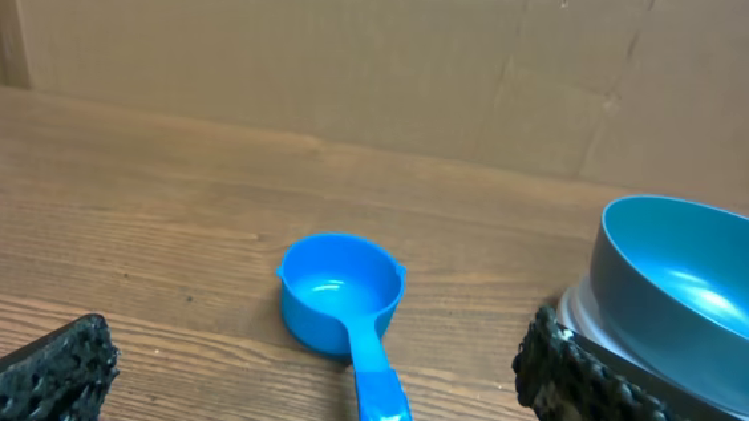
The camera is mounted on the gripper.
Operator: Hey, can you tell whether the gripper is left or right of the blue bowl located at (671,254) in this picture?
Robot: Left.
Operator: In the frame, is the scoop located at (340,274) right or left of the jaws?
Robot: Right.
